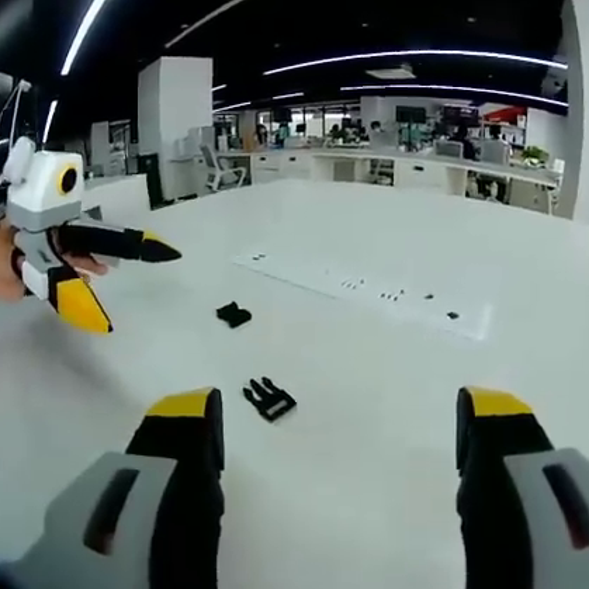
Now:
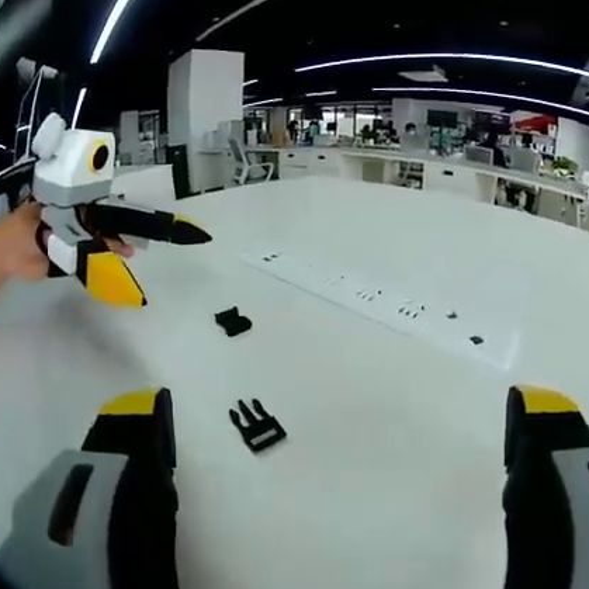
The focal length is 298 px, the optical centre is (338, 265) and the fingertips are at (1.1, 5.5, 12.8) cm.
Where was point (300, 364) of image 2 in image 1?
[300, 346]
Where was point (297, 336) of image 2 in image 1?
[294, 323]
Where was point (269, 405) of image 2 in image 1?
[277, 381]
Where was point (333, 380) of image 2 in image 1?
[331, 356]
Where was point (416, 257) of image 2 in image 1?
[393, 249]
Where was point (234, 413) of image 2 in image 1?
[247, 391]
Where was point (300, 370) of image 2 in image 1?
[301, 350]
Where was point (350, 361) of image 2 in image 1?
[344, 340]
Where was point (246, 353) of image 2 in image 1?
[250, 340]
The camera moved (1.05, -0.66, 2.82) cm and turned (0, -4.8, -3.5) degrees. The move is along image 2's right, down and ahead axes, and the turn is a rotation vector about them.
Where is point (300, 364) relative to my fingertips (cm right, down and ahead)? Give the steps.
Same point in image 1: (300, 346)
Lens distortion: too large to triangulate
Depth ≈ 18.3 cm
Right of the camera ≈ -2.5 cm
Down from the camera ≈ 6.4 cm
Offset = (right, down, depth) - fingertips = (-2.5, 6.4, 18.3) - (1.1, 5.5, 12.8) = (-3.6, 0.9, 5.5) cm
Would the fingertips close on that exact spot? no
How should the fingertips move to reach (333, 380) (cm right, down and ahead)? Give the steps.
Same point in image 1: (331, 356)
Lens distortion: too large to triangulate
Depth ≈ 17.2 cm
Right of the camera ≈ -0.3 cm
Down from the camera ≈ 7.0 cm
Offset = (right, down, depth) - fingertips = (-0.3, 7.0, 17.2) - (1.1, 5.5, 12.8) = (-1.4, 1.5, 4.4) cm
Would the fingertips close on that exact spot? no
